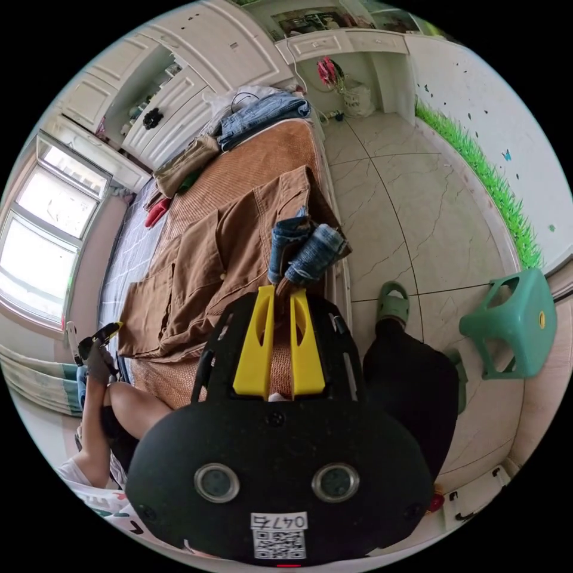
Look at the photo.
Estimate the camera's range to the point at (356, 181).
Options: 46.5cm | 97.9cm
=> 97.9cm
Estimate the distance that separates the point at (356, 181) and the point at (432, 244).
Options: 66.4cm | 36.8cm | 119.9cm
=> 66.4cm
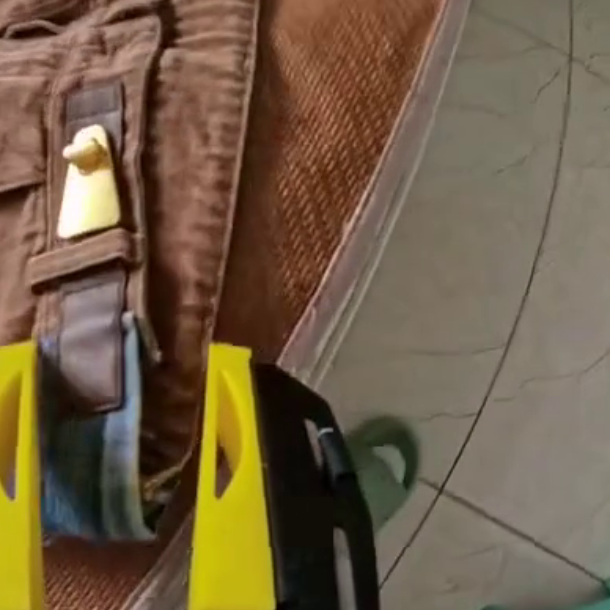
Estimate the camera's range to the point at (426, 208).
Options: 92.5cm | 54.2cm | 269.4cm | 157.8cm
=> 92.5cm
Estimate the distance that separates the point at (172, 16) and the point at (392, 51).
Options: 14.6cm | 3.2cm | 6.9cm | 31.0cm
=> 14.6cm
